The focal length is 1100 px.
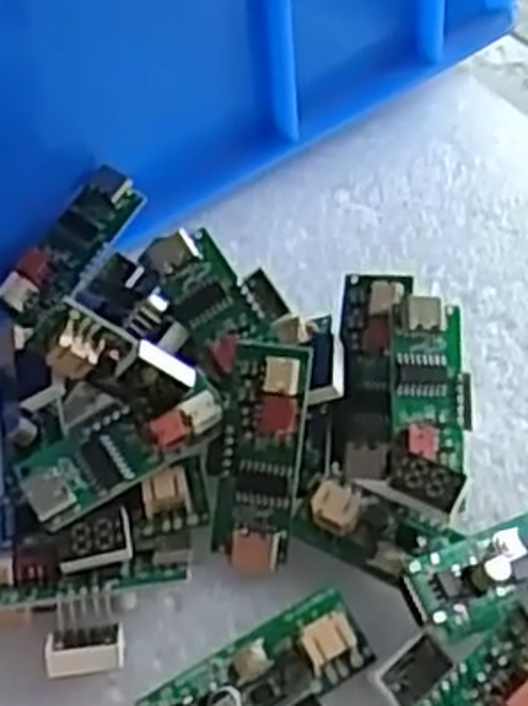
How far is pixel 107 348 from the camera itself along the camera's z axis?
0.20 metres

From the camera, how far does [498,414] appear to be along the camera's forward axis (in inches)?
8.74

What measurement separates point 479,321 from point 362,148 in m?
0.06

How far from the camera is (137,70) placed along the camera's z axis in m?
0.25

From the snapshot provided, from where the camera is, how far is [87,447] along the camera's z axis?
0.657ft

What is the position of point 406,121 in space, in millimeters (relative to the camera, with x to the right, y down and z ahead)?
(37, -60, 282)

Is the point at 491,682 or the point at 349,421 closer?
the point at 491,682

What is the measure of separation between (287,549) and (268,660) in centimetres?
2.2

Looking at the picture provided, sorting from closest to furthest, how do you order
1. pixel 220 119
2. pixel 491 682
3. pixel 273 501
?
pixel 491 682
pixel 273 501
pixel 220 119

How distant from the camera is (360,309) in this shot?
0.705 feet

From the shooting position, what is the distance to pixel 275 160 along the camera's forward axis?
0.27 metres

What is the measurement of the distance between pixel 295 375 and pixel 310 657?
47 millimetres

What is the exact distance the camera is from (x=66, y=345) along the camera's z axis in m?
0.20

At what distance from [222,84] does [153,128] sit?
0.02 m

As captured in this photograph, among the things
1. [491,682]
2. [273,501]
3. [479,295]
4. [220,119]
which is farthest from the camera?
[220,119]

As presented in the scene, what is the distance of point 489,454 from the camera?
8.50 inches

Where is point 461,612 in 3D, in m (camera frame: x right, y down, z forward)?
(0.032, 0.042, 0.184)

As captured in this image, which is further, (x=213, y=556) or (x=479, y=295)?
(x=479, y=295)

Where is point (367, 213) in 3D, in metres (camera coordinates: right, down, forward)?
(0.025, -0.034, 0.262)

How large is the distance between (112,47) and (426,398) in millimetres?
107

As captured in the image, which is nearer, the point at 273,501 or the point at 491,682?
the point at 491,682

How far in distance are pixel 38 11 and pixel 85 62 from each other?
0.075 ft

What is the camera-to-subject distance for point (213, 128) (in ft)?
0.91
